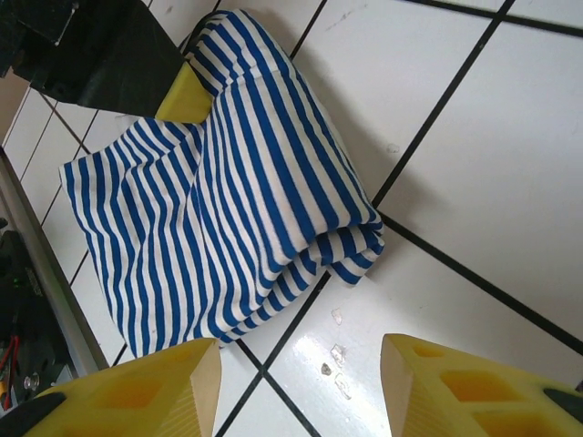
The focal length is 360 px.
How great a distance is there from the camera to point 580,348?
4.72 inches

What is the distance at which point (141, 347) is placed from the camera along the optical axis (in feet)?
0.71

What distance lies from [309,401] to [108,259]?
0.541ft

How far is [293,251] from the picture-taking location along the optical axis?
0.15m

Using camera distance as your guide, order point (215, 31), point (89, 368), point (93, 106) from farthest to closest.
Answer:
1. point (89, 368)
2. point (215, 31)
3. point (93, 106)

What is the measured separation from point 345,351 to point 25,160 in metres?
0.45

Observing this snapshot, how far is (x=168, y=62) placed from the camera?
186 millimetres

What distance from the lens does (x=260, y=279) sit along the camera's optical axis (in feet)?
0.53

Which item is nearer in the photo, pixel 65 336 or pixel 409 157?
pixel 409 157

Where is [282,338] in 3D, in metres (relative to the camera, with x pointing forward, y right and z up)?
(0.185, -0.004, -0.060)

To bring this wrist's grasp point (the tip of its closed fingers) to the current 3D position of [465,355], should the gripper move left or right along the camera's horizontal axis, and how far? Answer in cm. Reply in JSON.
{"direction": "right", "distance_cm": 3.5}

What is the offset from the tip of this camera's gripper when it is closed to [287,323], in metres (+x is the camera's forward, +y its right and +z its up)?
(0.092, -0.004, -0.018)

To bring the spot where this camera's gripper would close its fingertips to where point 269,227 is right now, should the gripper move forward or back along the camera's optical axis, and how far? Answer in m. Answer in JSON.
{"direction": "forward", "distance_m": 0.064}

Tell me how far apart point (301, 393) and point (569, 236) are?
0.430ft

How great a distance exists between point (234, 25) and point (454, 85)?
12.6 centimetres

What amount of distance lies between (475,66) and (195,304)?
18.3 centimetres

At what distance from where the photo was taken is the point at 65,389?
66 millimetres

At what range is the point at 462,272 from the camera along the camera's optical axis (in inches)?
5.67

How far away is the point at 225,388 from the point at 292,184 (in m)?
0.12

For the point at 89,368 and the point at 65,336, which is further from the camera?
the point at 65,336

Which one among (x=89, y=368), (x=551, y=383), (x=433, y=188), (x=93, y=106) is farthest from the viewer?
(x=89, y=368)

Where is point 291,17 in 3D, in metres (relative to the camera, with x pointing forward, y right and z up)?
(0.225, 0.000, 0.129)

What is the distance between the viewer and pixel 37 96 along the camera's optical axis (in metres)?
0.45

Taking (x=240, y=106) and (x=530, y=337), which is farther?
(x=240, y=106)

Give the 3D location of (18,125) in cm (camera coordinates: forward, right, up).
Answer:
(46.6, -35.7, 12.7)

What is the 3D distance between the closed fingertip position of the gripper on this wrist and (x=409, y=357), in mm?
30

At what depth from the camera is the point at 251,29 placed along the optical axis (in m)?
0.20
